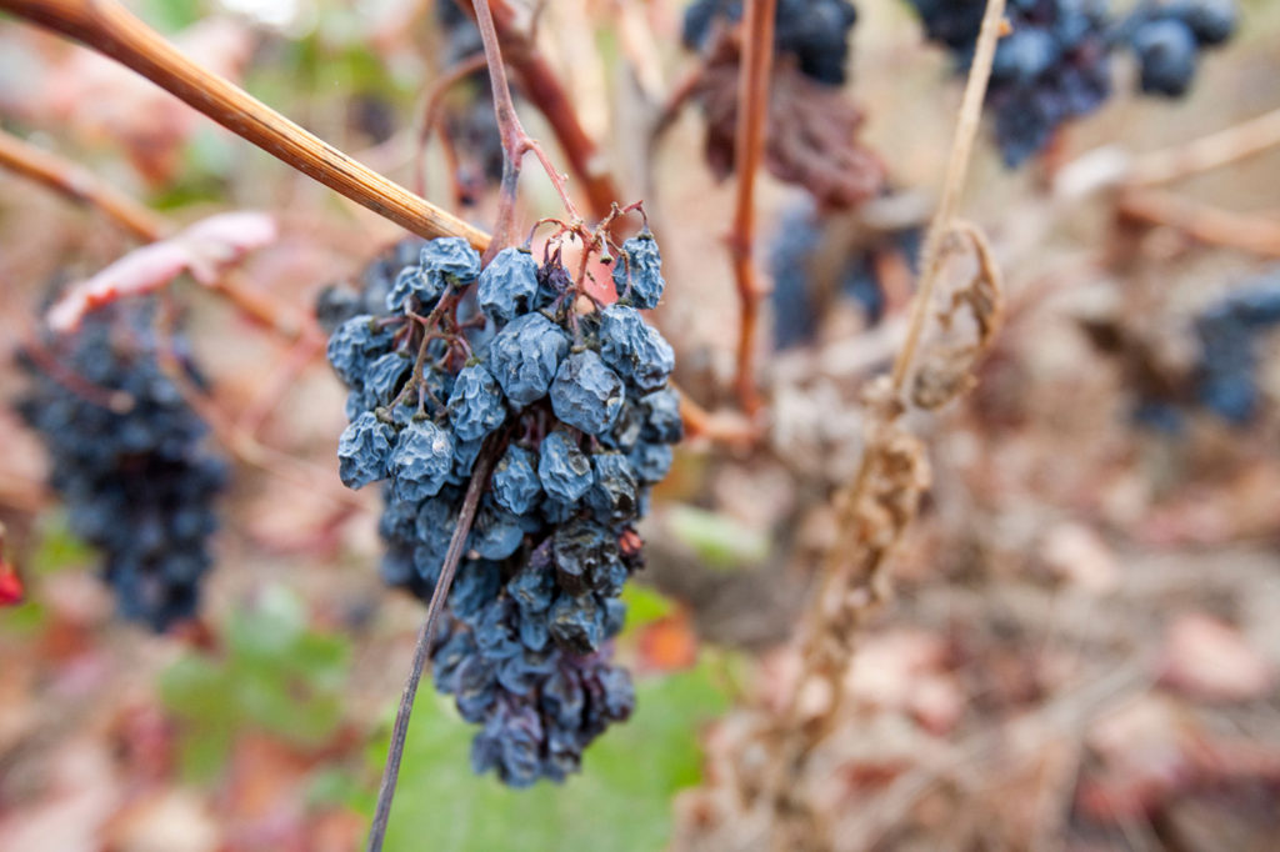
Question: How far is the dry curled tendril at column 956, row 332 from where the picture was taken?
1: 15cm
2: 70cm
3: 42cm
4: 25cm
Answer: 4

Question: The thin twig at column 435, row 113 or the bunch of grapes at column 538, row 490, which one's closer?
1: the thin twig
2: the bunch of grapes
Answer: 2

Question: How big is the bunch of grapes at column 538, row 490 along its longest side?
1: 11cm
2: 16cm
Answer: 1

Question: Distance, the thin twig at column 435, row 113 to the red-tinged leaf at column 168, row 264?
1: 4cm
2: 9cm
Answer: 2

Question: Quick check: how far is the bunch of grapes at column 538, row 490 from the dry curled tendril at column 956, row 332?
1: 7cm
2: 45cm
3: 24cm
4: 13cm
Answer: 4

